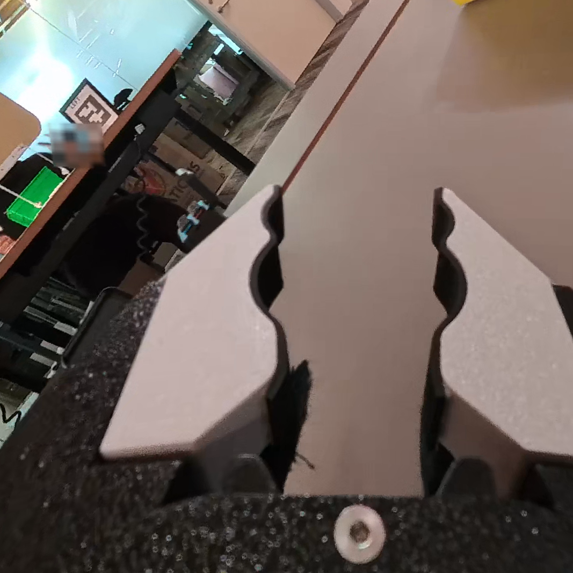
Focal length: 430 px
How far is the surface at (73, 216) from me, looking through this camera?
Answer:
Its depth is about 1.589m.
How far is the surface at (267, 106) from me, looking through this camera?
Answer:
Its depth is about 4.545m.
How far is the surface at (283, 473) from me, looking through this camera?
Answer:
Its depth is about 0.230m.
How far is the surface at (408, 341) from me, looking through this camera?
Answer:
Its depth is about 0.204m.
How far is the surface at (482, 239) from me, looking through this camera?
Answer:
Its depth is about 0.099m.
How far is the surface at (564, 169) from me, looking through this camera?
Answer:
Its depth is about 0.173m.
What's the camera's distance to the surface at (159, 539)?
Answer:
The depth is 0.056m.
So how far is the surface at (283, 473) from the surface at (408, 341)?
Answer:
About 0.091m, straight-line.
